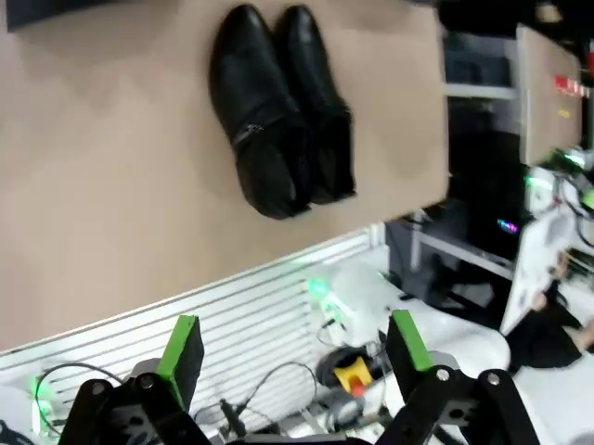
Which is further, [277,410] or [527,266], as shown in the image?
[527,266]

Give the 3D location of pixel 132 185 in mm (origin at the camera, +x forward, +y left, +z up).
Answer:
(363, 205, 65)

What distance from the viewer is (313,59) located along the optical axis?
382mm

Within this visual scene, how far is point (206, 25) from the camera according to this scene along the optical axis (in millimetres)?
349

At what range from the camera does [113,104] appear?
322 millimetres

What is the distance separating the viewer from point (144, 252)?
39.3 cm

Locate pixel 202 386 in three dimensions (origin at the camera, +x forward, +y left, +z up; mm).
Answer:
(651, 216, -315)

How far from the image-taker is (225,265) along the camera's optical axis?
18.17 inches

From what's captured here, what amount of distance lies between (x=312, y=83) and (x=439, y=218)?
174.5 centimetres

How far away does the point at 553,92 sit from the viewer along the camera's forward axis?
116.2 centimetres

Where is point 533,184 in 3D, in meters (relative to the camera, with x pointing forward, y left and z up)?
(1.212, -1.002, 0.239)

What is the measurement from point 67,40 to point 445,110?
0.669 meters

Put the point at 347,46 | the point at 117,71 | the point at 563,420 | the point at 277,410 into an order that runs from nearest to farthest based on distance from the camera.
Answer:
the point at 117,71 < the point at 347,46 < the point at 277,410 < the point at 563,420

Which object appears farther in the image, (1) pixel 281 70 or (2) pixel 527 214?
(2) pixel 527 214

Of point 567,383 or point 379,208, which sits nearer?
point 379,208

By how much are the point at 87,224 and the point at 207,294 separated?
0.297m

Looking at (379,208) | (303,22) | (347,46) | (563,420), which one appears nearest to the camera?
(303,22)

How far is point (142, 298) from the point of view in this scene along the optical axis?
409 mm

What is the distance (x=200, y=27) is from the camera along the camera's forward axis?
34.6cm

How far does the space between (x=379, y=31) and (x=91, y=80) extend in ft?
1.471

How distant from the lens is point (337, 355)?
82.4 centimetres

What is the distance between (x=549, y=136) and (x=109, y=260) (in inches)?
66.92

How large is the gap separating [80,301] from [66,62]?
0.294 metres
